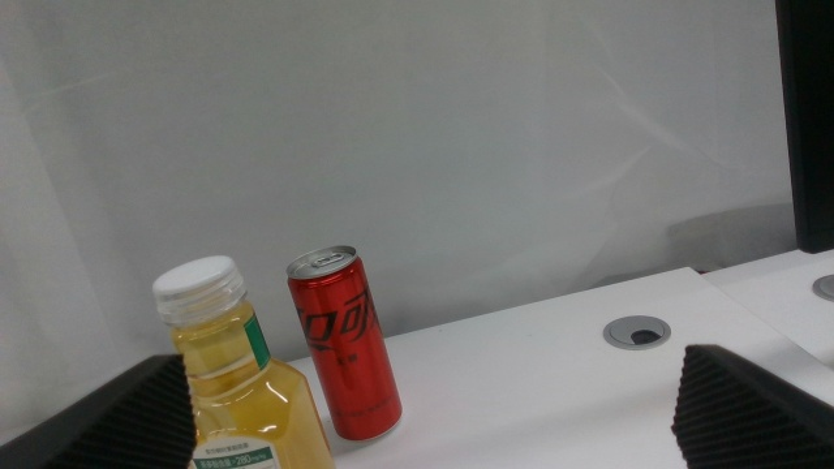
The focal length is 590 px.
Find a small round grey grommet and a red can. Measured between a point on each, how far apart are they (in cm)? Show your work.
Small round grey grommet: at (635, 332), depth ≈ 53.0 cm
Red can: at (329, 280), depth ≈ 41.6 cm
Offset in the image plane ≈ 26.5 cm
Depth offset = 53.0 - 41.6 = 11.4 cm
Straight-line distance = √(offset in the image plane² + depth offset²) = √(26.5² + 11.4²) = 28.8 cm
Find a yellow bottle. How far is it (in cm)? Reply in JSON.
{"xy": [256, 416], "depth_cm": 28.8}
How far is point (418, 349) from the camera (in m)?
0.589
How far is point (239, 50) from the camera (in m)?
0.537
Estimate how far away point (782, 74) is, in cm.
41.0
